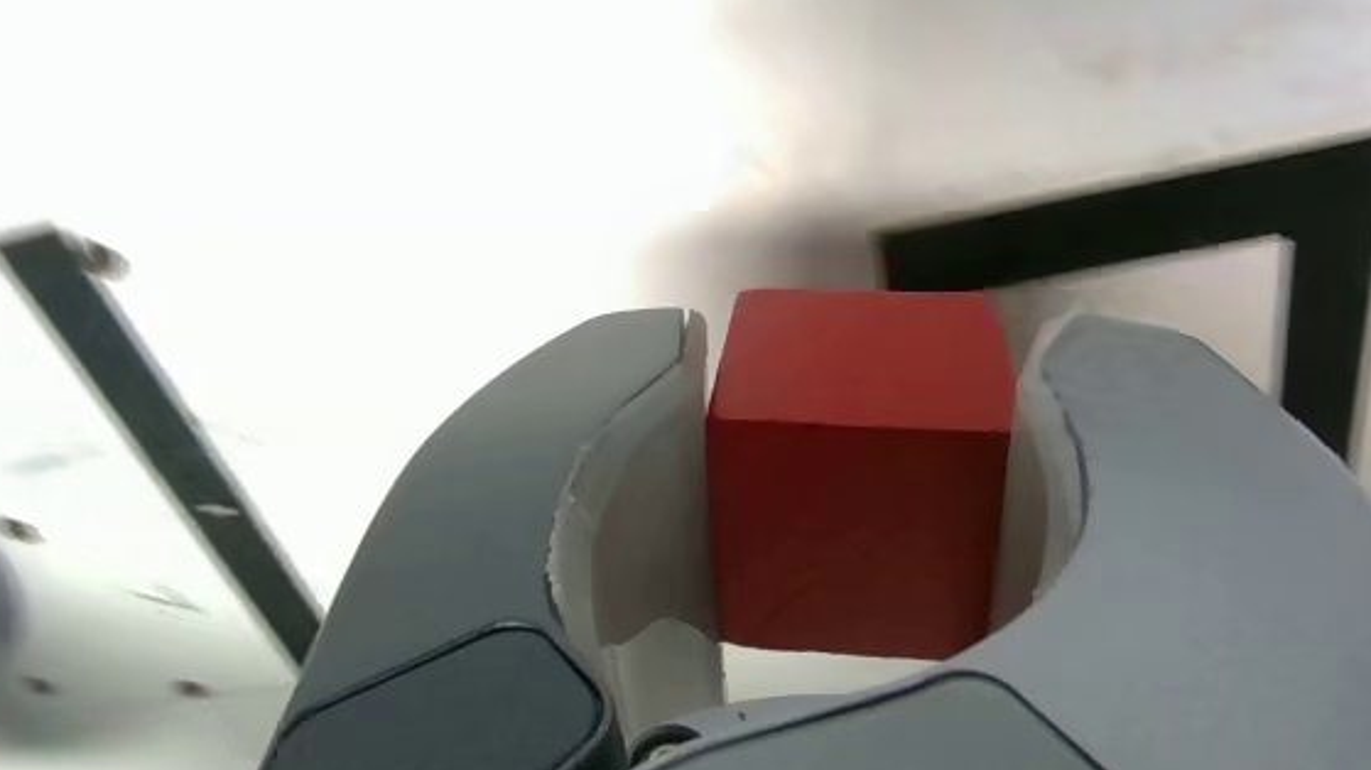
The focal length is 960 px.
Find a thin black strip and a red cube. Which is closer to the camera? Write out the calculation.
Thin black strip: at (89, 327), depth ≈ 22.2 cm
Red cube: at (881, 469), depth ≈ 11.3 cm
Compare the depths: 11.3 < 22.2
Answer: red cube
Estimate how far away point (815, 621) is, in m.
0.125
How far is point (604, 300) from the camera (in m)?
0.208
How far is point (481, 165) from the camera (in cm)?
19.3
